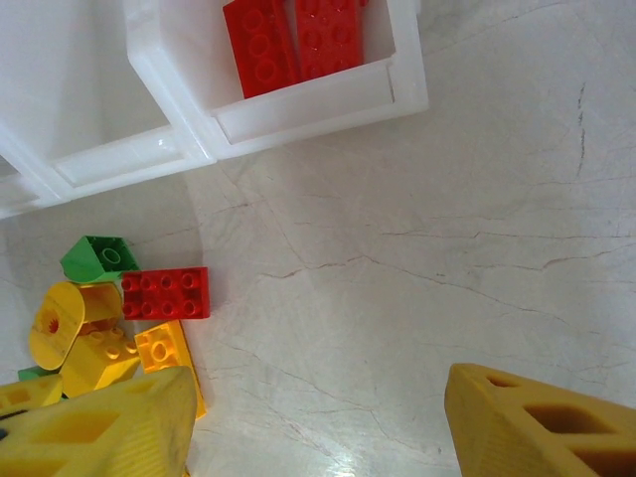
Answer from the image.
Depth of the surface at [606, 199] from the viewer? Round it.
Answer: 18 centimetres
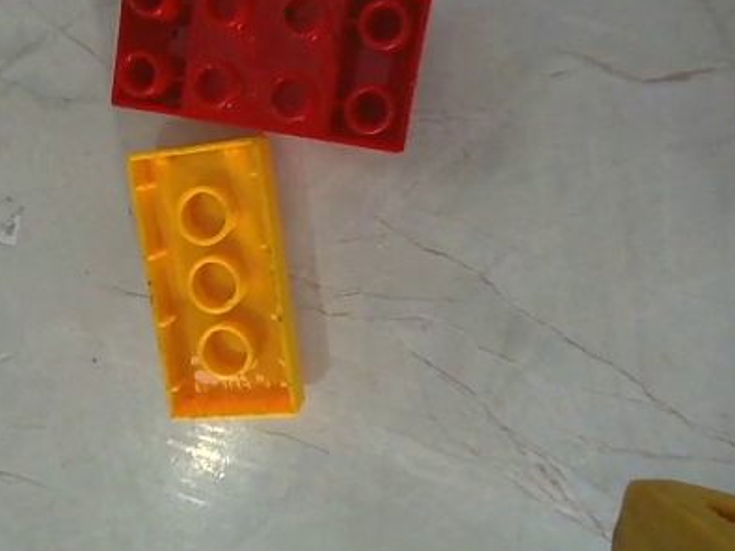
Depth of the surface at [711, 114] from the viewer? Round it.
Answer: 16 centimetres
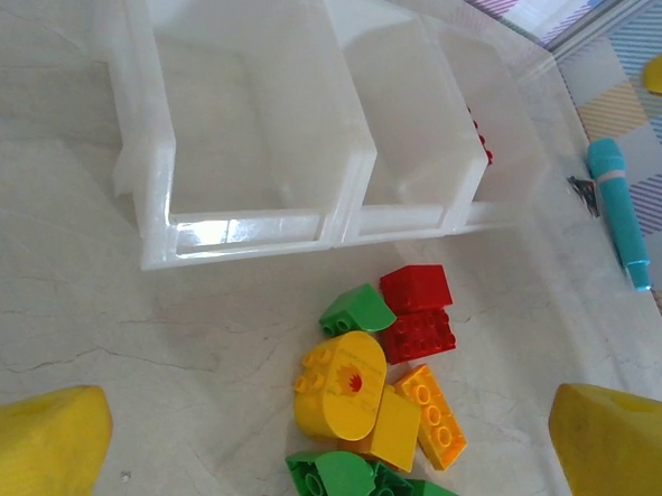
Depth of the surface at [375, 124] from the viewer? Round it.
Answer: 40 centimetres
